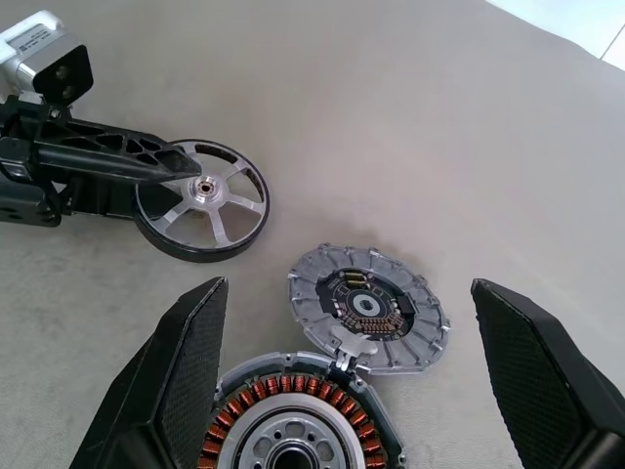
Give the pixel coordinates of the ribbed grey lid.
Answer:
(368, 308)

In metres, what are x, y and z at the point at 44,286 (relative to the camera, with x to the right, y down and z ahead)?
(-0.144, 0.030, 0.207)

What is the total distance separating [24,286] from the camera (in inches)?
8.12

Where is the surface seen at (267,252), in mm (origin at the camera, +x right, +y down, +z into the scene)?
(-26, 12, 239)

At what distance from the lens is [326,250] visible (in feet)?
0.760

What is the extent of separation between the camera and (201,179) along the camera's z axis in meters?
0.240

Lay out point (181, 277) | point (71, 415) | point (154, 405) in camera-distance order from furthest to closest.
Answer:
point (181, 277), point (71, 415), point (154, 405)

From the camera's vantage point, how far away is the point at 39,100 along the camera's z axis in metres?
0.191

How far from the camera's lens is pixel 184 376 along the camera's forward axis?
7.0 cm

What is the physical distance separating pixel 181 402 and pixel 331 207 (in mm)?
209

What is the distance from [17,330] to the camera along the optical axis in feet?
0.631

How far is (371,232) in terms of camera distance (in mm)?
261

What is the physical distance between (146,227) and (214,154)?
6.6 centimetres

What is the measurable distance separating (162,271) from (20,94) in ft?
0.375

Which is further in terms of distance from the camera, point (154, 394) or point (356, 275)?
point (356, 275)

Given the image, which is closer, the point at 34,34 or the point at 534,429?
the point at 534,429

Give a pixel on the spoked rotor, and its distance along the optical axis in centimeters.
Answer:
[203,198], 23.8 centimeters

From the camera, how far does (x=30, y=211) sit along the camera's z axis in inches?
7.59

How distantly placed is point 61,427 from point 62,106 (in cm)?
16.1
